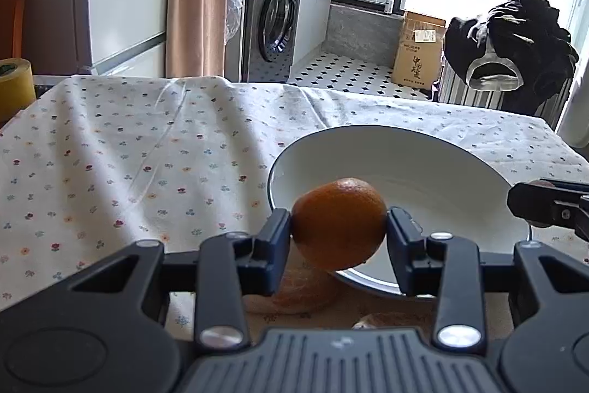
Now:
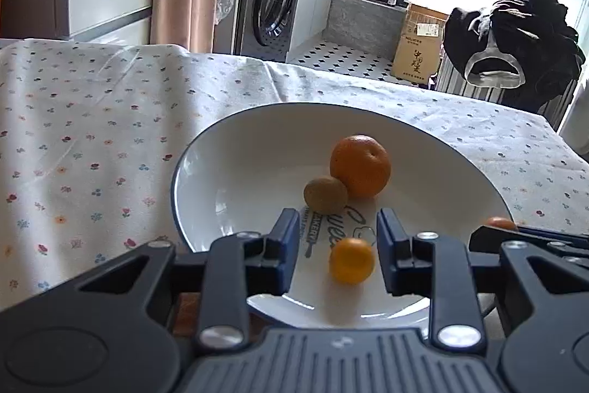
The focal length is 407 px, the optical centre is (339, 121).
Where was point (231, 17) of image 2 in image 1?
[238, 37]
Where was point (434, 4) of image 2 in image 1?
[430, 10]
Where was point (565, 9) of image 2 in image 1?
[557, 11]
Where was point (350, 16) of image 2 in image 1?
[348, 27]
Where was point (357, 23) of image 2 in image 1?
[355, 33]
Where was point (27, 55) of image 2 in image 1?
[79, 92]
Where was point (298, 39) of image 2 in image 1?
[300, 53]
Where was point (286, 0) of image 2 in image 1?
[288, 16]
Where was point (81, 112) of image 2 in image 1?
[152, 144]
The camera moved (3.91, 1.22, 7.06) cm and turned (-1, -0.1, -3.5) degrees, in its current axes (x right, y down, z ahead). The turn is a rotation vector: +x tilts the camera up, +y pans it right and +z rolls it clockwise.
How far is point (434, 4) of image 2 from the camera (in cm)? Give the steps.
In image 1: (430, 10)
Lens distortion: small
Corrected for the turn = (430, 10) rotated by (1, 0.1, 3.5) degrees = (438, 8)
Shift in x = 438 - 434 = 4 px, too small to triangulate
Estimated depth: about 269.9 cm
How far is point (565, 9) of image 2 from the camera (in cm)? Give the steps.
In image 1: (557, 11)
Lens distortion: too large to triangulate
Estimated depth: about 107.0 cm
